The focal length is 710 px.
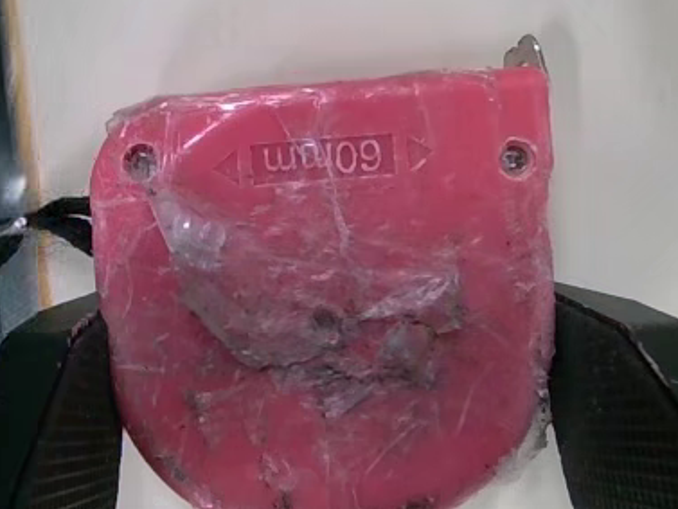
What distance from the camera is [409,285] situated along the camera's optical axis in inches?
3.37

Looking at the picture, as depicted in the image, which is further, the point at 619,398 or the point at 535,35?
the point at 535,35

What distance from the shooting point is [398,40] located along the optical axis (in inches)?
4.04

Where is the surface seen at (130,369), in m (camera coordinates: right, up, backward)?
(-0.025, -0.014, -0.083)

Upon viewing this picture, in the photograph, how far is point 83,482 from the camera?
75mm

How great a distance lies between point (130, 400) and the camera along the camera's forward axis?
0.275 ft

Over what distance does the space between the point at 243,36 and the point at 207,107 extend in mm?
23

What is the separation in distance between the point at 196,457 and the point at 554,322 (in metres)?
0.05

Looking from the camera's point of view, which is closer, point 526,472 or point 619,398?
point 619,398

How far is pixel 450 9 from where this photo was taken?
103mm

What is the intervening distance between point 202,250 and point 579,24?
0.06 metres

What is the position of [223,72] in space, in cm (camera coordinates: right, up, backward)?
(-1.7, 2.7, -10.1)

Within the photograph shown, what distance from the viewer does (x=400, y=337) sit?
0.280 feet

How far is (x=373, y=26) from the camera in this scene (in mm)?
102

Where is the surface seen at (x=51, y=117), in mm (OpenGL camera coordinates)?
(-43, 20, -100)

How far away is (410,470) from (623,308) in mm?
32

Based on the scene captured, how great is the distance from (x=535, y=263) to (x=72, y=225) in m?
0.06

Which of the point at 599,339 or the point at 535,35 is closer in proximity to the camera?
the point at 599,339

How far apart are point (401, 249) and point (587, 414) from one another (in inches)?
1.16

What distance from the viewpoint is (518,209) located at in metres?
0.09

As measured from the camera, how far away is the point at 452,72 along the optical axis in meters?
0.09
